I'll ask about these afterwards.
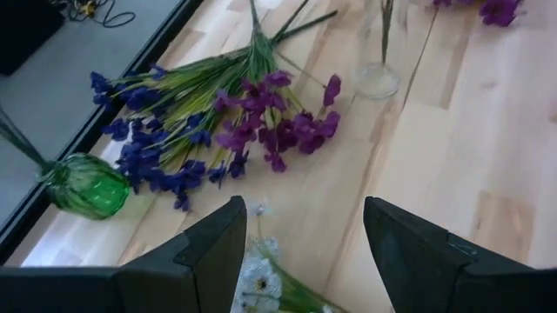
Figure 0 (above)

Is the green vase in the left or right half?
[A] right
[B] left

[B]

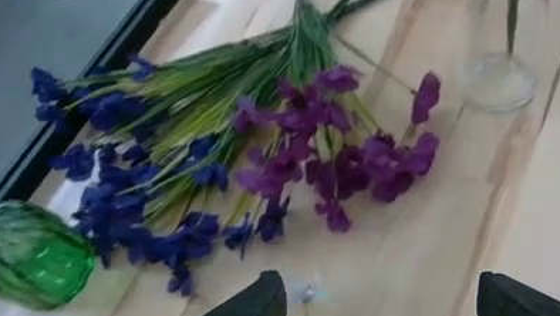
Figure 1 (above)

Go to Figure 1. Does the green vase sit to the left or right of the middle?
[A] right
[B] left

[B]

